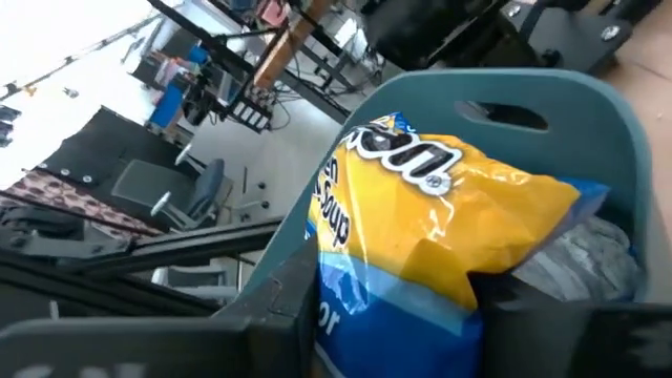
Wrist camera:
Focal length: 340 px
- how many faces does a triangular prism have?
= a triangular prism has five faces.
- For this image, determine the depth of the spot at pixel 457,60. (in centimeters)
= 25.2
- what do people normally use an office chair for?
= sitting at a desk
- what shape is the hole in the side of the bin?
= it's a long slot with rounded ends.
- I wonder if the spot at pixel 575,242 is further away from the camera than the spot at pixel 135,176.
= No.
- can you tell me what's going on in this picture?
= a gripper is holding a shiny soup packet over a green-grey bin, with a cluttered workspace and an office chair in the background.
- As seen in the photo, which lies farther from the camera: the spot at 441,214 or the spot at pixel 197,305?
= spot at pixel 197,305
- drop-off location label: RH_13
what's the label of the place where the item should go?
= RH_13
